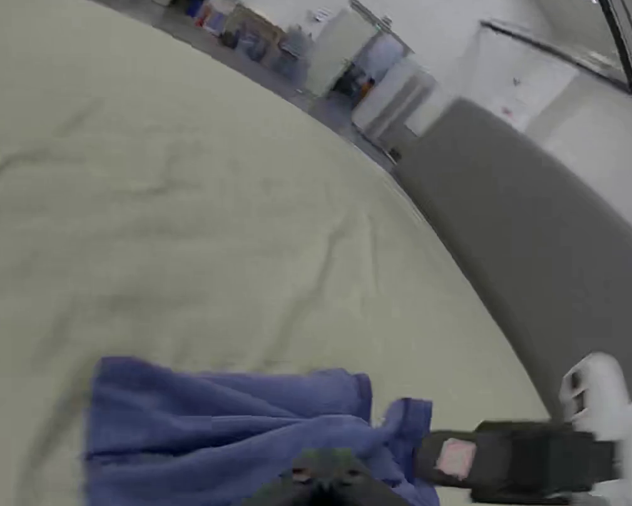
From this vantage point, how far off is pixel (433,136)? 148.4 centimetres.
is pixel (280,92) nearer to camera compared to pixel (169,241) No.
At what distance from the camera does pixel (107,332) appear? 22.0 centimetres.
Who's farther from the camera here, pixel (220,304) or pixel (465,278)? Pixel (465,278).
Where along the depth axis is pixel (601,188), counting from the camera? 573.9 centimetres.
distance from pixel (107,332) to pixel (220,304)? 11.4 centimetres.
